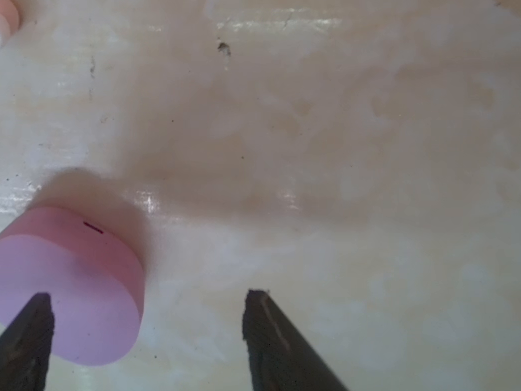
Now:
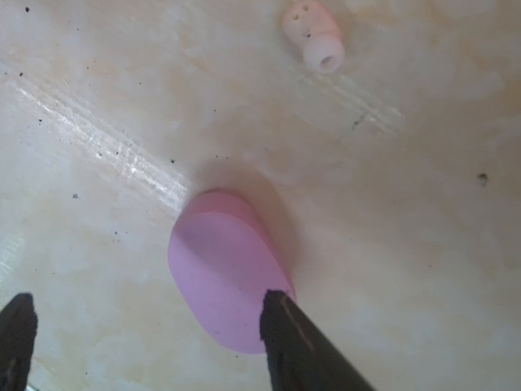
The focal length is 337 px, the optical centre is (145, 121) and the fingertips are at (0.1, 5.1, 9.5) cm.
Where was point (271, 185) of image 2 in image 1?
[67, 174]
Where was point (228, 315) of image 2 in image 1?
[100, 329]
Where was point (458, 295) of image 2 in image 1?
[285, 171]
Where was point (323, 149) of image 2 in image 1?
[84, 112]
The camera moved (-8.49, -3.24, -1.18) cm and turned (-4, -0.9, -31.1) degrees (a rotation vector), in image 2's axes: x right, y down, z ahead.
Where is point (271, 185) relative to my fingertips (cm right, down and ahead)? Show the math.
Match in image 1: (67, 174)
Lens distortion: small
With the camera's turn undone = (67, 174) rotated by (4, 0.9, 31.1) degrees = (63, 105)
Parallax in x = 63 − 271 = -208 px
Pixels from centre = 63 − 145 = -82 px
Depth = (focal length × move right − pixels from centre × move ahead) ÷ parallax = (337 × (-8.49) − (-82) × (-1.18)) ÷ (-208) = (-2861.13 − 96.76) ÷ (-208) = -2957.89 ÷ (-208) = 14.2 cm
Right of the camera ≈ 5.3 cm
Down from the camera ≈ 2.5 cm
Offset = (right, down, depth) − fingertips = (5.3, 2.5, 14.2) − (0.1, 5.1, 9.5) = (5.2, -2.6, 4.7) cm
Between the fingers? no
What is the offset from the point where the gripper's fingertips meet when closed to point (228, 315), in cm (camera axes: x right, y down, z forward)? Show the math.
Match in image 1: (100, 329)
Lens distortion: small
With the camera's turn undone = (100, 329) rotated by (4, 0.9, 31.1) degrees = (16, 249)
Parallax in x = 16 − 228 = -212 px
Pixels from centre = 16 − 145 = -129 px
Depth = (focal length × move right − pixels from centre × move ahead) ÷ parallax = (337 × (-8.49) − (-129) × (-1.18)) ÷ (-212) = (-2861.13 − 152.22) ÷ (-212) = -3013.35 ÷ (-212) = 14.2 cm
Right of the camera ≈ 3.5 cm
Down from the camera ≈ 7.6 cm
Offset = (right, down, depth) − fingertips = (3.5, 7.6, 14.2) − (0.1, 5.1, 9.5) = (3.4, 2.5, 4.7) cm
Between the fingers? no
